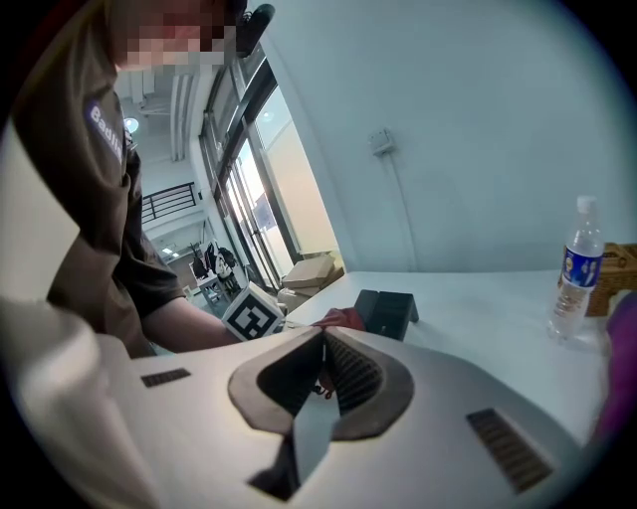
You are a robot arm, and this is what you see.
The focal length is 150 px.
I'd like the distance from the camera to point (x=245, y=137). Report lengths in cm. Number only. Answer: 144.7
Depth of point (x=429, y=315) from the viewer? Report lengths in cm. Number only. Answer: 29.5
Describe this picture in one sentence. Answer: A fisheye view over a gripper shows a white table against a pale wall, with a person in a dark top standing on the left and glass doors in the background.
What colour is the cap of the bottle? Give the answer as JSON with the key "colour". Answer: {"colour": "white"}
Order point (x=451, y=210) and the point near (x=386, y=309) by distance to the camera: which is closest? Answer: point near (x=386, y=309)
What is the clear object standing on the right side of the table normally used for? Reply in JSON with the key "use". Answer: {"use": "holding water or another drink"}
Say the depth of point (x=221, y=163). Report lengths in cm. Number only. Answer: 192.4
